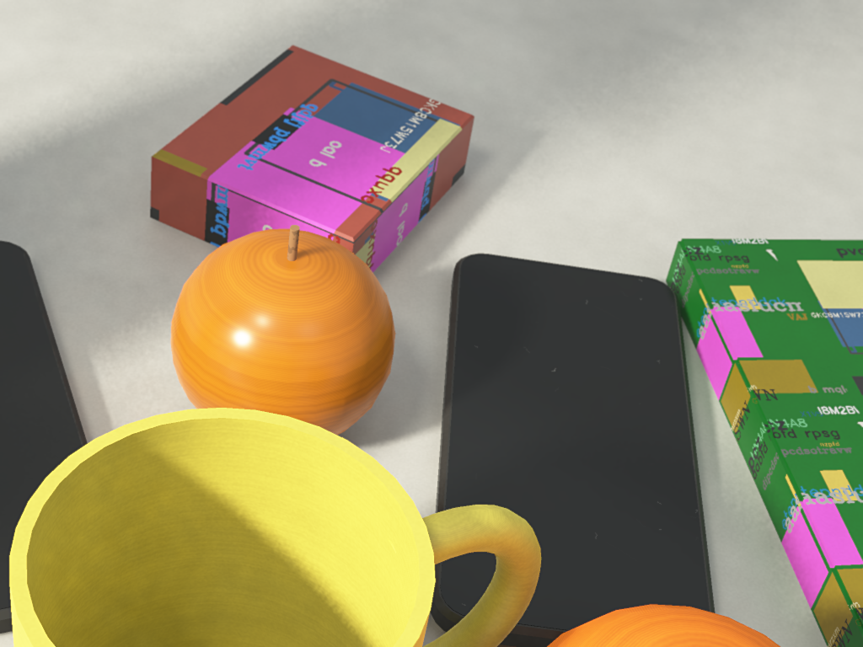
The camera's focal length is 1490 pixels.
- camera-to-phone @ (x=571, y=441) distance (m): 0.424
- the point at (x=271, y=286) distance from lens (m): 0.385
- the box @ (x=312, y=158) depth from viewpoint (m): 0.481
